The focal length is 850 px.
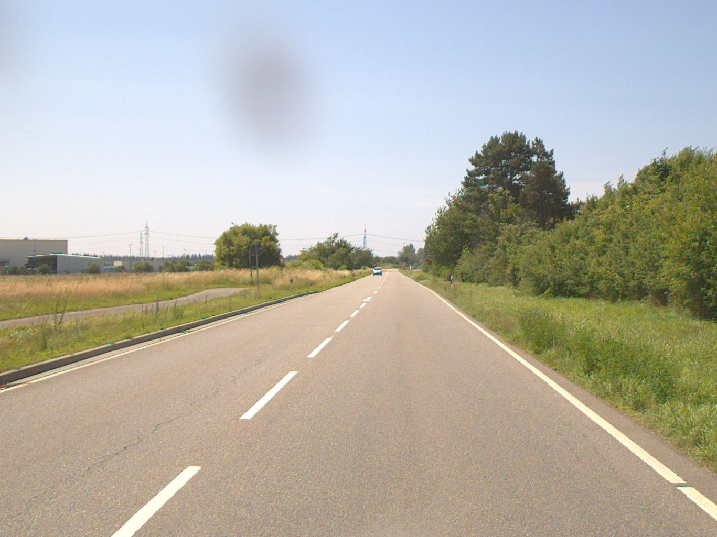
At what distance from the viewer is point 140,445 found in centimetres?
768

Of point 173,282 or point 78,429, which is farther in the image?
point 173,282

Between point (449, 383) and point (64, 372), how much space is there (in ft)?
21.1

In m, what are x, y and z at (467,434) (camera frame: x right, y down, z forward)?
(1.02, 1.47, 7.85)

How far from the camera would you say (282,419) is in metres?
8.68

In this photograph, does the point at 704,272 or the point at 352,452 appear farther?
the point at 704,272

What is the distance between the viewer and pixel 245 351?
53.2 feet

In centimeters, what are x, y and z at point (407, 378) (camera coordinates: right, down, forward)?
(68, 144, 1164)

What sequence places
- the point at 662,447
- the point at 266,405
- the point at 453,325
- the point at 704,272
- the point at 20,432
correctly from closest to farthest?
the point at 662,447, the point at 20,432, the point at 266,405, the point at 704,272, the point at 453,325

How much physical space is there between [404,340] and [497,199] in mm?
58005

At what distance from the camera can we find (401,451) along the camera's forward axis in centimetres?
713

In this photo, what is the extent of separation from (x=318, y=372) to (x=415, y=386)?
210 centimetres

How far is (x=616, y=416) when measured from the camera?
8.45m

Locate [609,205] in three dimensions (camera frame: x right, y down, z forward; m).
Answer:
(9.07, -2.17, 30.06)

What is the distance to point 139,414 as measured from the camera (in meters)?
9.36

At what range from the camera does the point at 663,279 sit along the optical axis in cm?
2035

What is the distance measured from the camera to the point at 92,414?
940cm

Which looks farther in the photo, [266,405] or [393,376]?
[393,376]

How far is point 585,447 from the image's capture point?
708 cm

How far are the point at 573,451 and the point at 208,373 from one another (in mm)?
7016

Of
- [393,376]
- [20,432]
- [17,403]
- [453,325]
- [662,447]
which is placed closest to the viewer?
[662,447]

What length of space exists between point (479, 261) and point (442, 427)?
66.7 metres

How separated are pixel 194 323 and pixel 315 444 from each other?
16.8 meters
